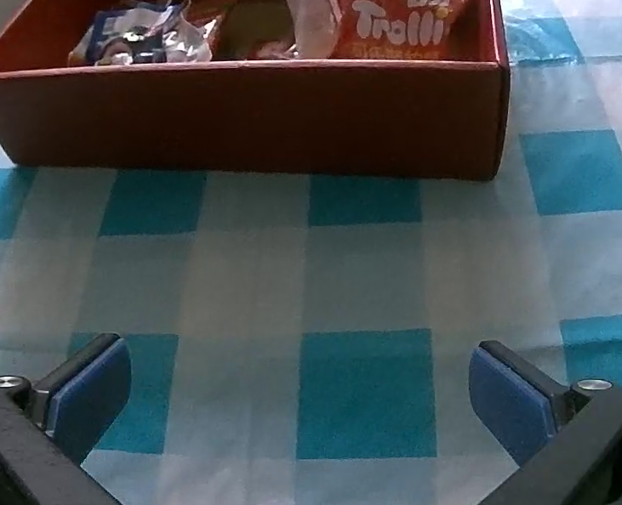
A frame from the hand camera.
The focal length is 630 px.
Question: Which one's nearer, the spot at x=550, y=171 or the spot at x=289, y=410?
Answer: The spot at x=289, y=410.

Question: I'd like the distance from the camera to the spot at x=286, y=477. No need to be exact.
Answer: Around 235 mm.

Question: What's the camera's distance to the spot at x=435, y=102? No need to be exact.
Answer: Around 268 mm.

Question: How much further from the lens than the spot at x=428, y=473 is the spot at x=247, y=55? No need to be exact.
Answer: Around 153 mm.

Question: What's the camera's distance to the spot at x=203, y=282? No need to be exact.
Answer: Around 289 mm.

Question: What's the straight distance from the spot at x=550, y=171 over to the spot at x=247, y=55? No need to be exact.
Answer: Around 196 mm.

